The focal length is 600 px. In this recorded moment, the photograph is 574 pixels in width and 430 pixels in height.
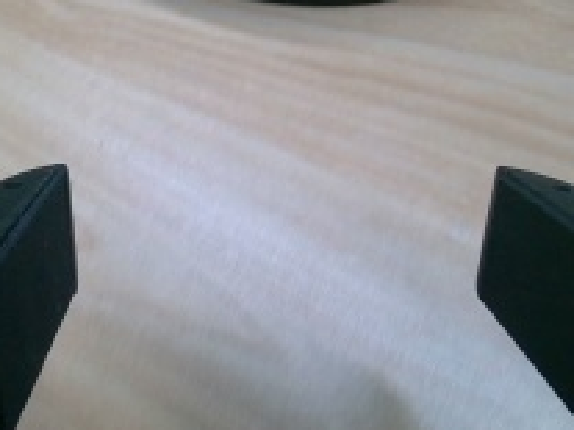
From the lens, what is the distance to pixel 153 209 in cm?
14.6

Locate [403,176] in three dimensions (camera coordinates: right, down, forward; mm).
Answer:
(29, -10, 157)

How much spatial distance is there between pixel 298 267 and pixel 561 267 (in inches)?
2.57

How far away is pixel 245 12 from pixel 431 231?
0.297 feet

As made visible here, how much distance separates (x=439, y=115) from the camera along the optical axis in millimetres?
169

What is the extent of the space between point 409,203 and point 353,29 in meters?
0.064

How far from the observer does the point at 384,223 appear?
14.9 cm

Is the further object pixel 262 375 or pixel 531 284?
pixel 262 375

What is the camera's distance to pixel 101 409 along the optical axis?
12.0 cm

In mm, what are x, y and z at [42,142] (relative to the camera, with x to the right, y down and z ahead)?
(-65, -19, 153)

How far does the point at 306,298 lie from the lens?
5.39 inches

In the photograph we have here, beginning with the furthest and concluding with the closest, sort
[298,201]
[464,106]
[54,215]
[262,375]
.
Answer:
[464,106], [298,201], [262,375], [54,215]

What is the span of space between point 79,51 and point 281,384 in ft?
0.370

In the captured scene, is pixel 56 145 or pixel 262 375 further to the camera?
pixel 56 145

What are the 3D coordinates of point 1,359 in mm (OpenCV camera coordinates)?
(-34, 17, 69)

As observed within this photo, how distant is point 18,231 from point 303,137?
9.7 cm

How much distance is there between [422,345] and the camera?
13.3 cm

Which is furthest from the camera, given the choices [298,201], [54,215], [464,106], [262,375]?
[464,106]

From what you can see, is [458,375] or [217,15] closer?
[458,375]

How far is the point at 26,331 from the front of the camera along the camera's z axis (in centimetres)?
7.7

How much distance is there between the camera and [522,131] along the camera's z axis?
16.8cm

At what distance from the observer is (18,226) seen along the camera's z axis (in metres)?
0.076

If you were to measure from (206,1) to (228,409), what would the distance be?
0.126 metres
